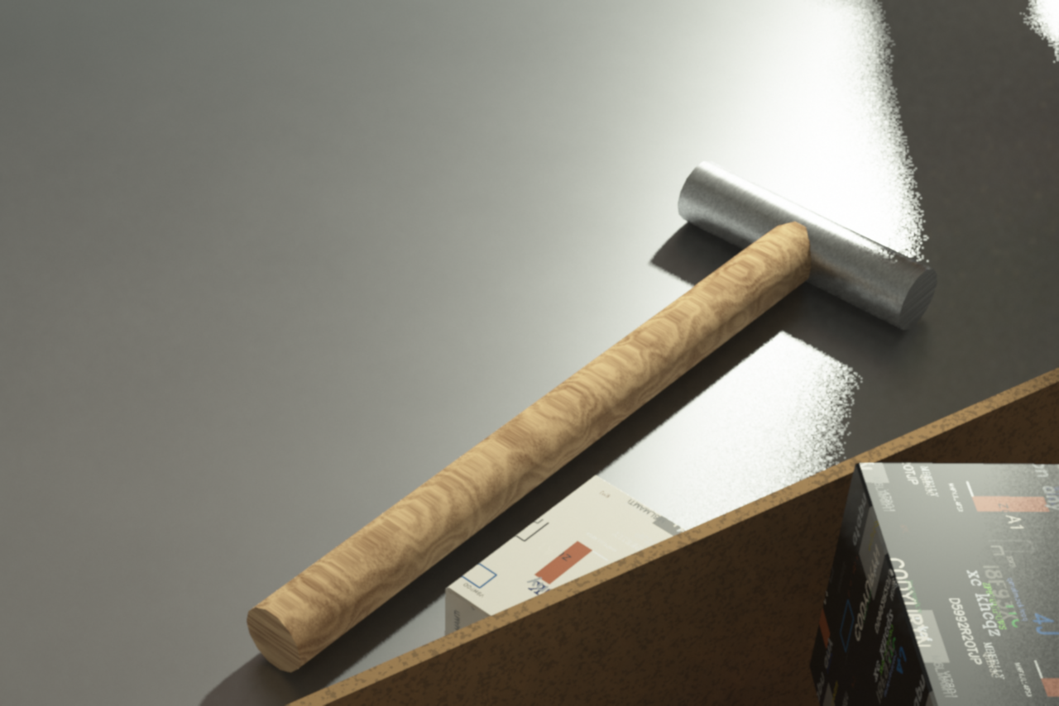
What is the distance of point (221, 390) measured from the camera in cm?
83.6

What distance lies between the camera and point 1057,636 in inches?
21.08

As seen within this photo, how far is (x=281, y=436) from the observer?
817mm

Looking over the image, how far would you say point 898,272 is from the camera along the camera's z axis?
0.866 m

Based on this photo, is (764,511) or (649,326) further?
(649,326)

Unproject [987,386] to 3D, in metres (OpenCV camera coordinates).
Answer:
(0.177, 0.013, 0.853)

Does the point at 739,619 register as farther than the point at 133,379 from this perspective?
No

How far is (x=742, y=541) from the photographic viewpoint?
62.0cm

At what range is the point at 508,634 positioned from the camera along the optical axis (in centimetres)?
58.3

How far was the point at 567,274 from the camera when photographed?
0.900 meters

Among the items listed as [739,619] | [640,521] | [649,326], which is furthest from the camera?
[649,326]

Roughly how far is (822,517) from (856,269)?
0.254 meters

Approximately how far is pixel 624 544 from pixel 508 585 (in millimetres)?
43

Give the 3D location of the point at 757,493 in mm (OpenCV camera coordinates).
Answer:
(83, 51, 801)

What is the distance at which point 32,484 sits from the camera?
79.2 centimetres

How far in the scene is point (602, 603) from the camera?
599 millimetres

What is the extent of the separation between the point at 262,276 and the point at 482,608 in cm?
23.9

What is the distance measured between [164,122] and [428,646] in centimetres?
46.2

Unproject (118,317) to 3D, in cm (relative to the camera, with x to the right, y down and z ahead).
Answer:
(-16.2, -1.4, 86.8)

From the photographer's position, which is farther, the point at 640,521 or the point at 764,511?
the point at 640,521

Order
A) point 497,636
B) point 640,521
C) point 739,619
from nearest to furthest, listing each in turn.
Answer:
point 497,636
point 739,619
point 640,521

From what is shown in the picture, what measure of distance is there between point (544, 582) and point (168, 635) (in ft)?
0.424

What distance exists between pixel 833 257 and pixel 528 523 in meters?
0.183
